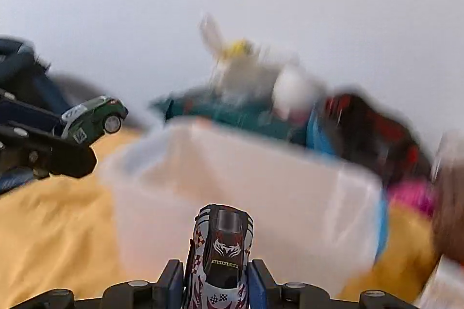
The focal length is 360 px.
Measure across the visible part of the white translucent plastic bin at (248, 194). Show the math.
Physical size ≈ 26.4 cm
Edge pixels: (107, 189), (386, 220)
Size in pixels = √((386 − 107)² + (220 − 189)²) = 281 px
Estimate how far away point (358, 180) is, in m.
0.377
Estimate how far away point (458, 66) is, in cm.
50.7
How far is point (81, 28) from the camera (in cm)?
84.3
